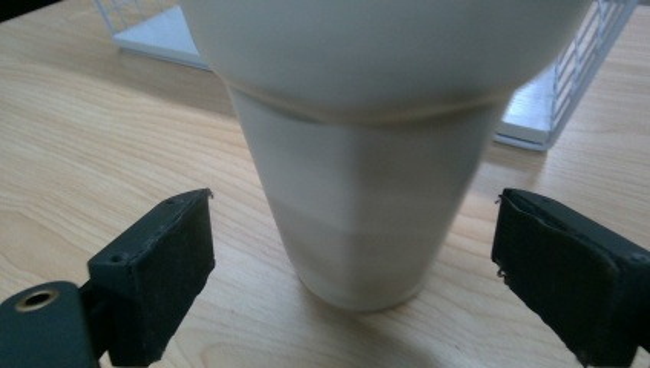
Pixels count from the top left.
Estimate depth: the spot at (549, 101). In meters, please. Number only.
0.217
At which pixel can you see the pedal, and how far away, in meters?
No pedal in this image.
Estimate depth: the cup seen at (365, 190). In meters, please. Number only.
0.084
What's the depth to the spot at (511, 193) in meters? Number only.
0.086
